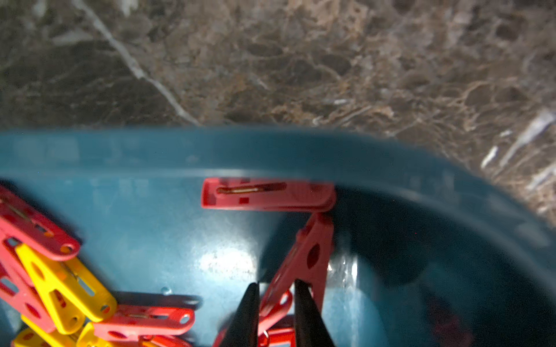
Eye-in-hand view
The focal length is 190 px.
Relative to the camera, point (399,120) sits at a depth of 3.2 inches.
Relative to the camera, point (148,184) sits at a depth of 3.8 inches.
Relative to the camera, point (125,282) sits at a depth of 4.4 inches.
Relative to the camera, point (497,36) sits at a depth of 2.8 inches.
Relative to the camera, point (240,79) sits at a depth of 3.3 inches.
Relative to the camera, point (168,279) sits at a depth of 4.3 inches.
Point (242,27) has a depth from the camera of 3.1 inches.
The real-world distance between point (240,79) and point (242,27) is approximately 0.7 inches.
